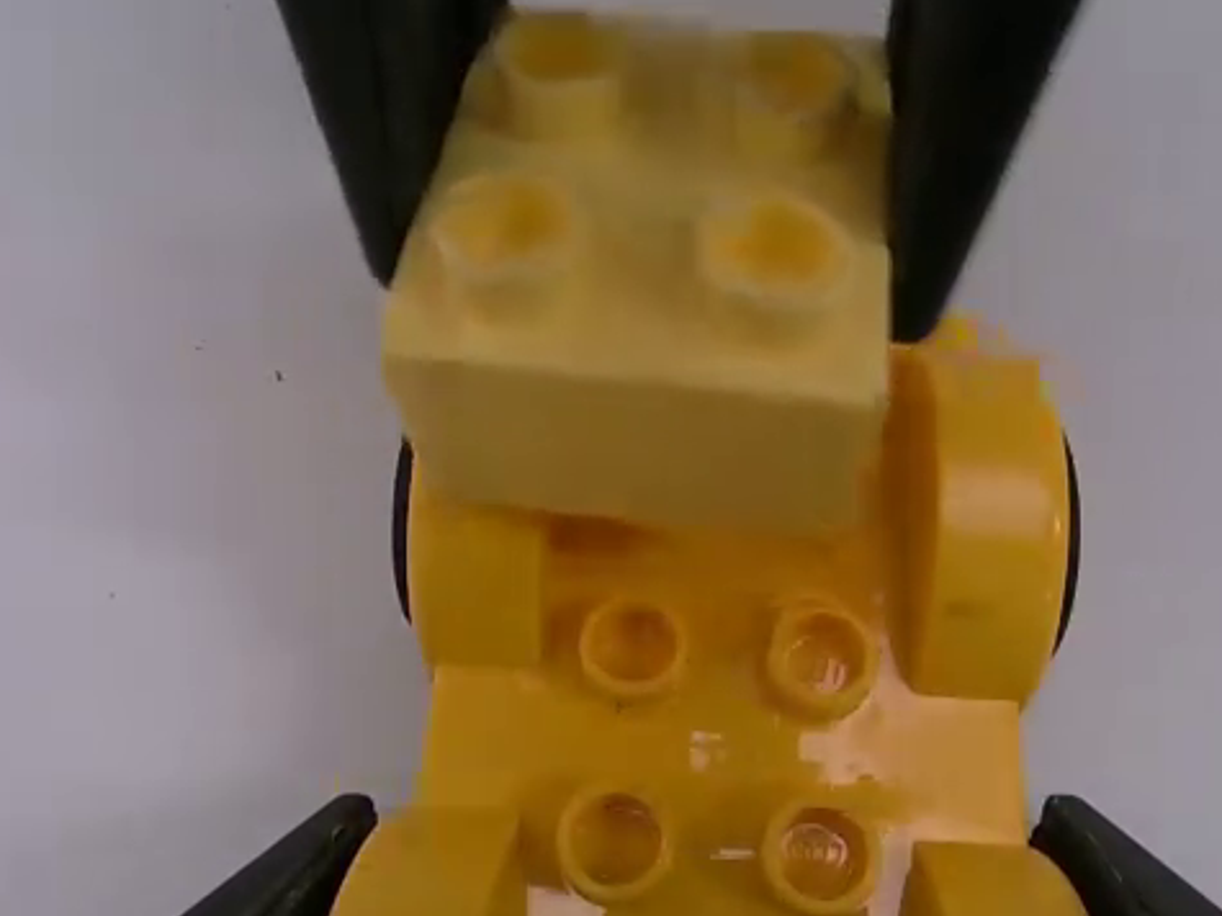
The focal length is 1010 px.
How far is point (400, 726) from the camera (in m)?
0.104
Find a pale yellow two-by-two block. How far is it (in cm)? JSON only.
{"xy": [647, 279], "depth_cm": 6.7}
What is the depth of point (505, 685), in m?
0.087
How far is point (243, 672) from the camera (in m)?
0.106
